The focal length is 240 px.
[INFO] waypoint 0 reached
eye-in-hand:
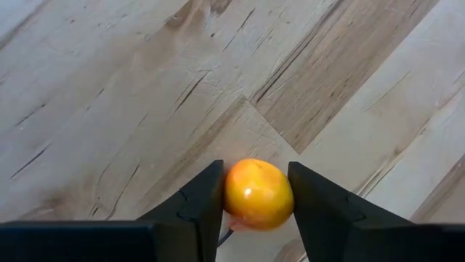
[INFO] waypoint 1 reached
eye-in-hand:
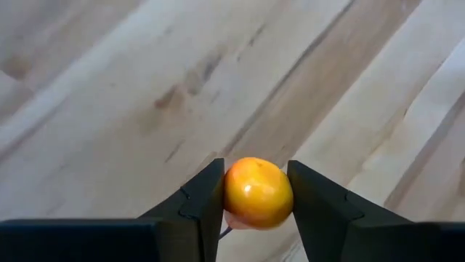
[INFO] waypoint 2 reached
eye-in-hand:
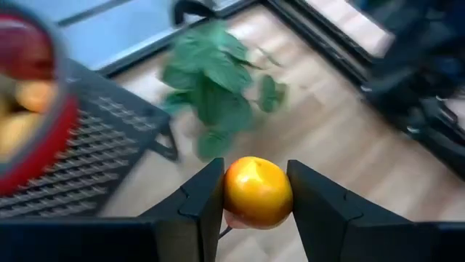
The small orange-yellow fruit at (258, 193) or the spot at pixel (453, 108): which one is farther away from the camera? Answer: That would be the spot at pixel (453, 108).
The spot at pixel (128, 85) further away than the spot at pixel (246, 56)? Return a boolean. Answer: True
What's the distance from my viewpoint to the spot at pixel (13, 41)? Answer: 0.184 m or so.
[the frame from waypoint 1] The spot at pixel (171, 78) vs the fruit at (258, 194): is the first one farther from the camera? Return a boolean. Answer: True
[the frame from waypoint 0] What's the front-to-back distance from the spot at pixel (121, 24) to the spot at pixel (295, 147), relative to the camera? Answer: Looks like 0.026 m.
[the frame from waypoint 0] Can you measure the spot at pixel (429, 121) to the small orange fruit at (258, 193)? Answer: Roughly 0.124 m.
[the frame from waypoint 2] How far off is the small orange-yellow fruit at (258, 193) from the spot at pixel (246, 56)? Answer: That's roughly 0.275 m.
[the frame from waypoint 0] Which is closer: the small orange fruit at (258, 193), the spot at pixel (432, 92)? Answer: That would be the small orange fruit at (258, 193).
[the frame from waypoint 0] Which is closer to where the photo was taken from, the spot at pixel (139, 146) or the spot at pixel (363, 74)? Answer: That would be the spot at pixel (139, 146).
